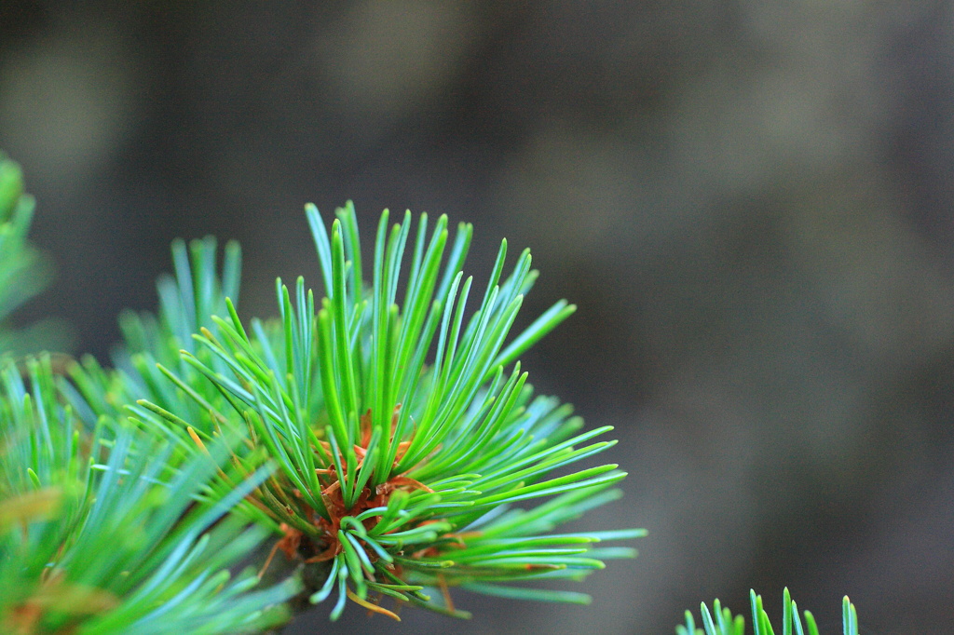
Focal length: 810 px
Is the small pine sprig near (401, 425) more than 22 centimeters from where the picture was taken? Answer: no
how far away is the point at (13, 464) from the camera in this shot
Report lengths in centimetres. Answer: about 9.8 centimeters
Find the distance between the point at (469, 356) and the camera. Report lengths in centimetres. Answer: about 10.3 centimeters
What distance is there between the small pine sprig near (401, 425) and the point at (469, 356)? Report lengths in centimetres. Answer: about 1.3 centimeters
